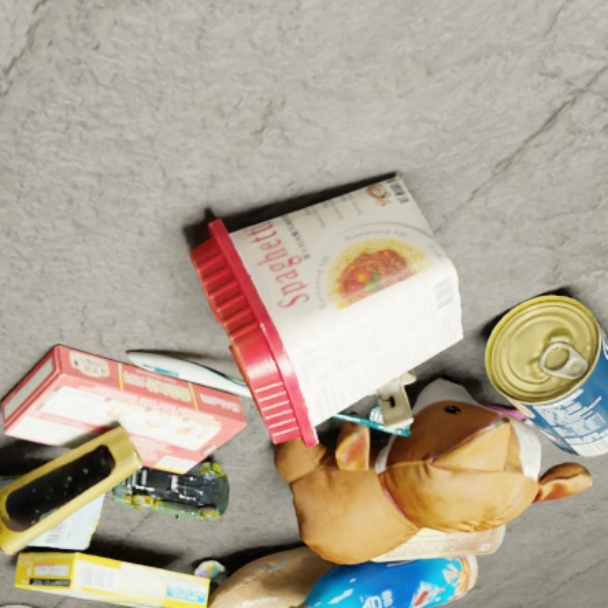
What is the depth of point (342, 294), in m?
0.649
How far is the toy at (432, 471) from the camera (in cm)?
89.0
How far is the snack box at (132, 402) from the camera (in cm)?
84.8
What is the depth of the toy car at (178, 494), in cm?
92.9
